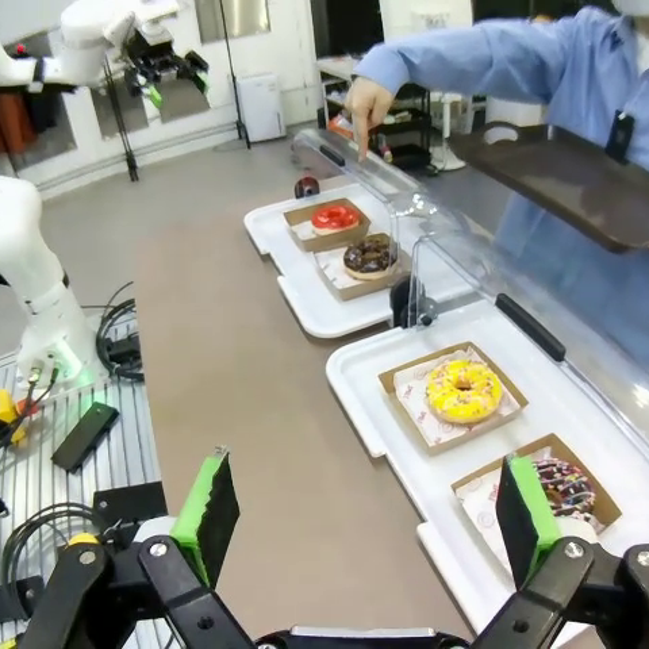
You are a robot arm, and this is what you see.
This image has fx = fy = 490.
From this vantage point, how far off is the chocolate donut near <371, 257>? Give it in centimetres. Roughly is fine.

Approx. 83 centimetres.

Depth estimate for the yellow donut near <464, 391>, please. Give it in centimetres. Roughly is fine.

Approx. 58 centimetres.

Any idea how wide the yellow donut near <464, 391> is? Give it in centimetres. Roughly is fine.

Approx. 9 centimetres.

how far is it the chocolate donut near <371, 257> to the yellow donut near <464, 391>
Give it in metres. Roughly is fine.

Approx. 0.33 metres.

